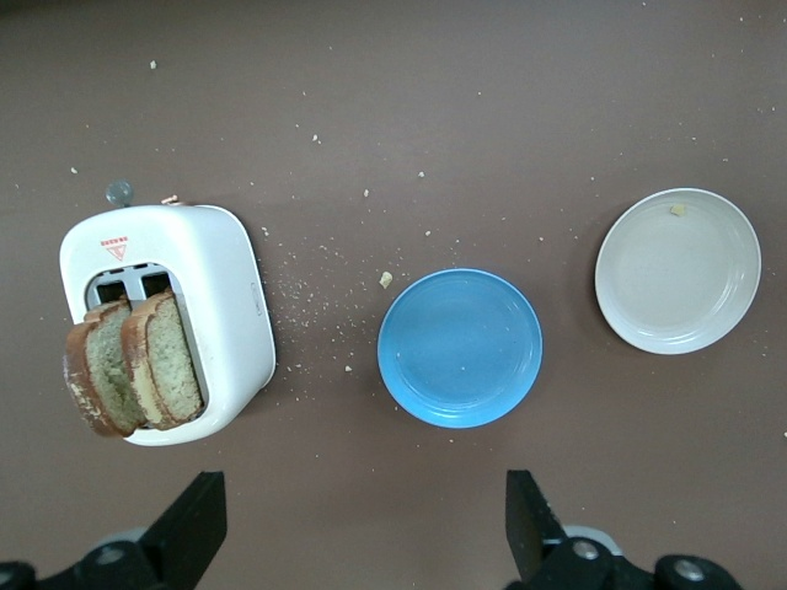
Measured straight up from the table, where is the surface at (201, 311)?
16.0 cm

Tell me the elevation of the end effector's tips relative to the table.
42.7 cm

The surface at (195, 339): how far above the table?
16.0 cm

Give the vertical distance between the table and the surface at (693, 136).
0.0 cm

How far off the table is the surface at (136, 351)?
23.1 cm

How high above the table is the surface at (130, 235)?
16.3 cm

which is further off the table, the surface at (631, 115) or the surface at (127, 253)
the surface at (127, 253)

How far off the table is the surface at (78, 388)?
23.3 cm

